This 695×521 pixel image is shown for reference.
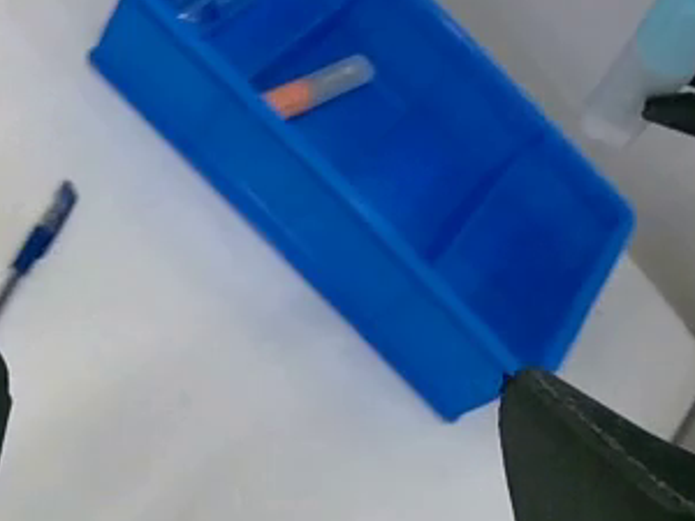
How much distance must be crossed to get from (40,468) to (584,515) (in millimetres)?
390

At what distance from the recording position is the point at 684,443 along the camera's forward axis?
725 millimetres

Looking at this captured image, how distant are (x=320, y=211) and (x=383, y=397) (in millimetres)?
128

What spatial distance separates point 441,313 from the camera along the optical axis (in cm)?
53.9

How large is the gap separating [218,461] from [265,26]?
32.1 centimetres

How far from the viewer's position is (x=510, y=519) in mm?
594

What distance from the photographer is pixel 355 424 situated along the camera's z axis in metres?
0.559

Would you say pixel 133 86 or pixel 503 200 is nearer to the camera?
pixel 133 86

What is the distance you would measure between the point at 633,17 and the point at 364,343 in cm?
36.5

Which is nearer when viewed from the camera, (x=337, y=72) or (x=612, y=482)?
(x=612, y=482)

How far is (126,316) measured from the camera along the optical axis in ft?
1.664

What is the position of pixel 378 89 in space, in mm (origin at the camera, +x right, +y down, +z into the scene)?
(22, -128, 690)

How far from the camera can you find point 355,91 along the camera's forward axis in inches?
26.76

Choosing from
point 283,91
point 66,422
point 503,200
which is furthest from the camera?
point 503,200

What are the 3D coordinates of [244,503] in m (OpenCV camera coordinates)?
(-0.057, 0.134, 0.497)

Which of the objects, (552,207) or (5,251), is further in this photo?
(552,207)

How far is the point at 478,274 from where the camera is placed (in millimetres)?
671

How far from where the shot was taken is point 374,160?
0.662 meters

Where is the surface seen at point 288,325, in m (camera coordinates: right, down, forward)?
(-0.037, 0.040, 0.565)

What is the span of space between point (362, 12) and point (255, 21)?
78mm

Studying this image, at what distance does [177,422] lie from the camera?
1.627ft

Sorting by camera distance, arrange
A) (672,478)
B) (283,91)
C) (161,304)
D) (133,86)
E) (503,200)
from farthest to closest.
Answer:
(503,200) > (283,91) > (133,86) > (161,304) > (672,478)

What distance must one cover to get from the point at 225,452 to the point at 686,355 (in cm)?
43.6
